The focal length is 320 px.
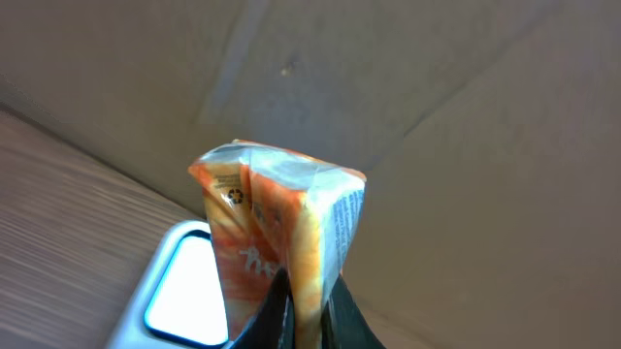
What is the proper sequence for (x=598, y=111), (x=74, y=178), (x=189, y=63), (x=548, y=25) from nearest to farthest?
(x=548, y=25) < (x=598, y=111) < (x=189, y=63) < (x=74, y=178)

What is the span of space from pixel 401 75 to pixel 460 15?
4.9 centimetres

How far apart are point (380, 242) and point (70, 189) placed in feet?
1.08

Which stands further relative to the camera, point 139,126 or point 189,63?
point 139,126

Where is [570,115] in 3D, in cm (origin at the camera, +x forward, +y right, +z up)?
(20.7, 17.4, 3.8)

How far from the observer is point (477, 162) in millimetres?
249

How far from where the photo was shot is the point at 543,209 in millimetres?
264

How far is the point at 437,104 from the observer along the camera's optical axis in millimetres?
224

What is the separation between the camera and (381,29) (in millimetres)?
199

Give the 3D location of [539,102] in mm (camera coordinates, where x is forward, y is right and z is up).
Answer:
(206, 153, 47)

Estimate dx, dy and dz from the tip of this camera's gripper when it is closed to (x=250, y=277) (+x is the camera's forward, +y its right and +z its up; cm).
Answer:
(0.8, -1.8, 0.1)

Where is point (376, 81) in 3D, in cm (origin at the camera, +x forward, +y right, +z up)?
(22.3, 4.9, 6.5)

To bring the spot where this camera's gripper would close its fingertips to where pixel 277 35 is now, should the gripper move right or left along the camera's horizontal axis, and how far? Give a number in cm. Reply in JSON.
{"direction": "left", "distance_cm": 2.0}

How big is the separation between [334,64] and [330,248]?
173 millimetres

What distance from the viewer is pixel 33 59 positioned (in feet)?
0.94

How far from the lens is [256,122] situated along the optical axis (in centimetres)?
27.4

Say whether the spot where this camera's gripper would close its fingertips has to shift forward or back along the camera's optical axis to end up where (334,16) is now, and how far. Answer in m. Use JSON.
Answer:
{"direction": "forward", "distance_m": 0.106}

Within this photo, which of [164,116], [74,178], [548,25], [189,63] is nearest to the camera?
[548,25]

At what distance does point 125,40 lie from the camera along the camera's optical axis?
24.9 cm

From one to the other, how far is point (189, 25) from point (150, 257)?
0.23m

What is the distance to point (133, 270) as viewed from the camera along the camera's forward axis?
304 millimetres

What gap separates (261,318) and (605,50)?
234 millimetres

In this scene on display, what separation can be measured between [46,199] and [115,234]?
0.238 ft

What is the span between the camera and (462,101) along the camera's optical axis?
218 millimetres

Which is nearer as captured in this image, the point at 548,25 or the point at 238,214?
the point at 238,214

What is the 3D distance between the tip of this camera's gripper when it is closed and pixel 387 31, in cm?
17.0

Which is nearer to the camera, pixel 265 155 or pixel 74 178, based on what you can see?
pixel 265 155
